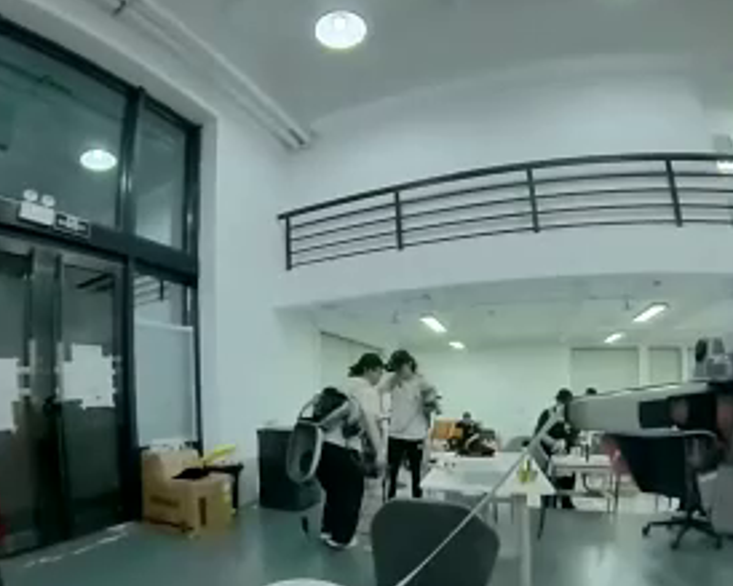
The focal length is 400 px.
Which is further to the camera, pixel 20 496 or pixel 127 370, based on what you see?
pixel 127 370

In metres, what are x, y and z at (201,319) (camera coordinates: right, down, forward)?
(-1.814, 0.231, 4.340)

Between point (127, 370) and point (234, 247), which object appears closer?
point (127, 370)

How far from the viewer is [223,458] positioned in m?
3.68

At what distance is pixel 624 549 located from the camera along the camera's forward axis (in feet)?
8.53

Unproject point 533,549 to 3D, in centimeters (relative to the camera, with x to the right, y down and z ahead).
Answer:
(140.8, 190.2, 269.0)

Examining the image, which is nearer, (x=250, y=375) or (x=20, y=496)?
(x=20, y=496)

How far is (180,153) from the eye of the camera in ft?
15.68

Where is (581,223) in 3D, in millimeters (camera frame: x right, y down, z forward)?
(2397, -874, 4605)

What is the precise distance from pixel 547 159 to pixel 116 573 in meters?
5.89

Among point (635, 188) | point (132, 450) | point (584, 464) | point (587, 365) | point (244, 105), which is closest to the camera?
point (132, 450)

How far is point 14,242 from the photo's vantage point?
8.533 feet

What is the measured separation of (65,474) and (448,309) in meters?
5.11

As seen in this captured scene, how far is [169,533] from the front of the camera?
9.044 feet

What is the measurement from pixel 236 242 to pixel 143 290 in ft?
4.35

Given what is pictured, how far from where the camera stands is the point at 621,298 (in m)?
5.12

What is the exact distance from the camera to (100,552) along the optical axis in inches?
87.09

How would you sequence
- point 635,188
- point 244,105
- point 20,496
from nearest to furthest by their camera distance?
point 20,496 < point 635,188 < point 244,105

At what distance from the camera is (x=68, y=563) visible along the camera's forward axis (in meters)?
1.95

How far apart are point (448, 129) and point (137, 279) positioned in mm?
4130

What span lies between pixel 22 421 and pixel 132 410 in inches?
42.20

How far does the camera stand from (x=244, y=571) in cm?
217.0

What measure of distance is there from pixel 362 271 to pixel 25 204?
366.9 cm
